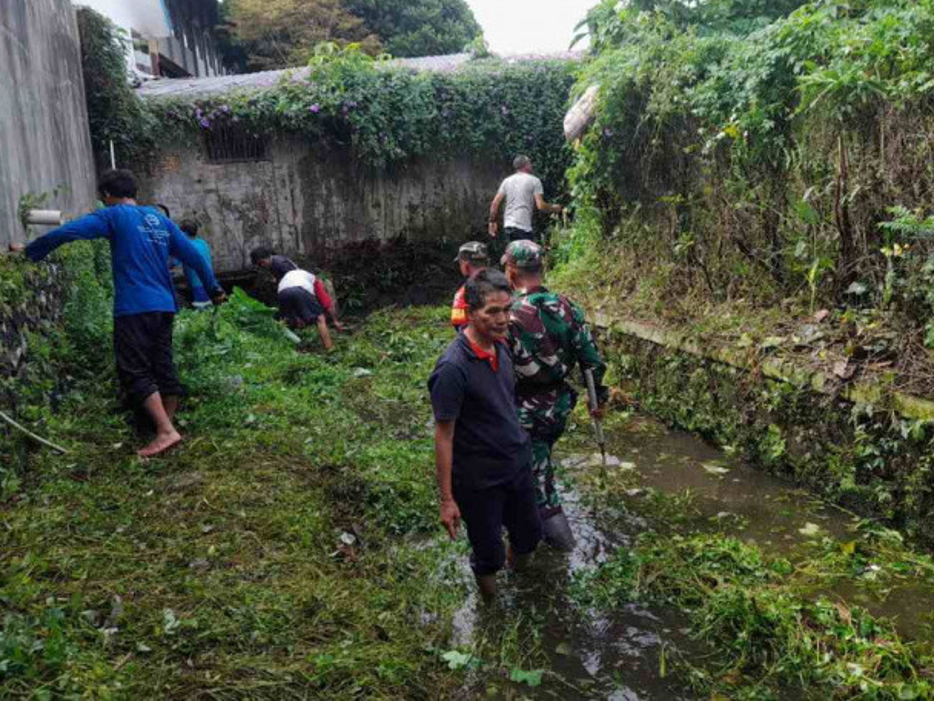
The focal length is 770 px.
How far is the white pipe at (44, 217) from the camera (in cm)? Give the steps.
Opposite edges: (26, 217), (62, 218)
True span ≈ 27.1 cm
Span in the image = sqrt((62 - 26)^2 + (218 - 217)^2) = 36 px
Depth = focal length * true span / span in the image = 770 * 27.1 / 36 = 579.6 cm
